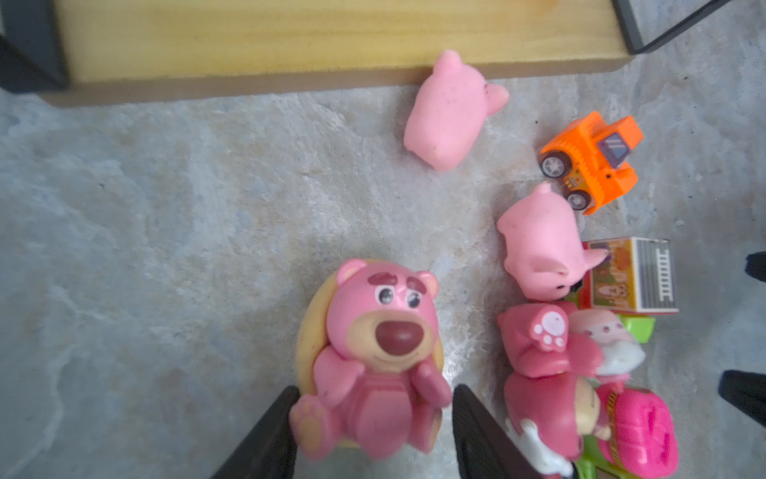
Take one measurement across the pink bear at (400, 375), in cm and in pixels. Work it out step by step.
Actual span ≈ 4.1 cm
Endpoints: (322, 349), (451, 392)
Apparent span = √((451 − 322)² + (392 − 349)²) = 136 px
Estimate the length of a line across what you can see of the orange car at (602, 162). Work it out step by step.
Actual span ≈ 4.2 cm
Endpoints: (569, 123), (627, 191)
Apparent span = √((627 − 569)² + (191 − 123)²) = 89 px
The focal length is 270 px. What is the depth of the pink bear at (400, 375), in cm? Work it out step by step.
Depth = focal length × actual span / apparent span = 270 × 4.1 / 136 = 8.1 cm
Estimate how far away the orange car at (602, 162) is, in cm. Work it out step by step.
Depth = focal length × actual span / apparent span = 270 × 4.2 / 89 = 12.7 cm
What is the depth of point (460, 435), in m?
0.087
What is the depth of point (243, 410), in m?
0.096
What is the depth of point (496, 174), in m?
0.140
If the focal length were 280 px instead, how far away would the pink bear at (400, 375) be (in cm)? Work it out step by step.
Depth = focal length × actual span / apparent span = 280 × 4.1 / 136 = 8.4 cm
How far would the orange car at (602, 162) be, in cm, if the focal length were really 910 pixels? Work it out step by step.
Depth = focal length × actual span / apparent span = 910 × 4.2 / 89 = 42.9 cm
